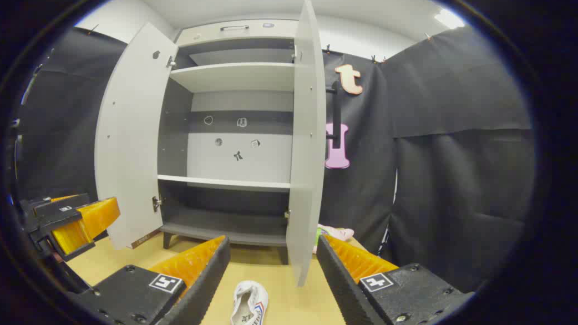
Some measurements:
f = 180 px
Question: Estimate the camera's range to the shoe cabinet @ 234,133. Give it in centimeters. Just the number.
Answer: 82.2

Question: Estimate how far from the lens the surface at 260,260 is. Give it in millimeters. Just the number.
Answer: 531

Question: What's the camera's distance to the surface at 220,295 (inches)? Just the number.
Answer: 12.4

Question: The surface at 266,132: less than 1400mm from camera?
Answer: yes

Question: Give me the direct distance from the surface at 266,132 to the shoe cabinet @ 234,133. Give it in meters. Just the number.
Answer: 0.154

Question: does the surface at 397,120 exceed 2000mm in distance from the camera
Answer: no

